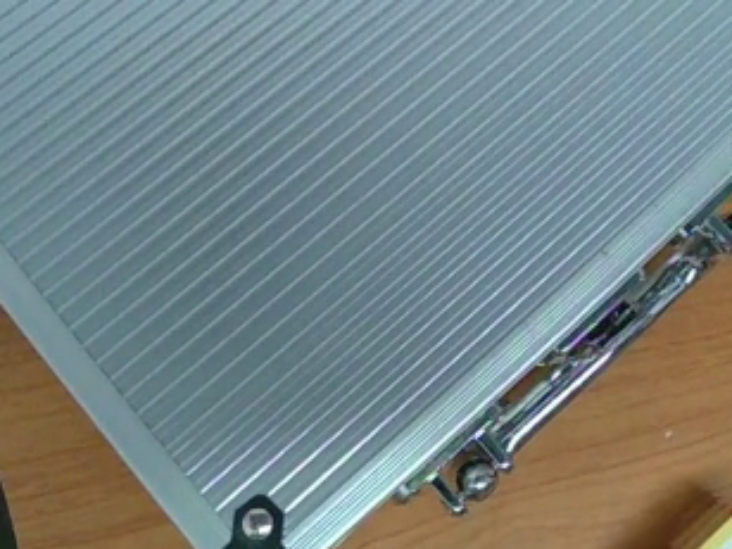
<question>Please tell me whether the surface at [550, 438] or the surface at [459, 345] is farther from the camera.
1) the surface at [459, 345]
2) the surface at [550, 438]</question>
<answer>2) the surface at [550, 438]</answer>
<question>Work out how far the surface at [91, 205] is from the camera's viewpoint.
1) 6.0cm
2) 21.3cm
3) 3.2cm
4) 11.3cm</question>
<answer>2) 21.3cm</answer>
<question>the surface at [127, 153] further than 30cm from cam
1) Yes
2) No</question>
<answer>2) No</answer>
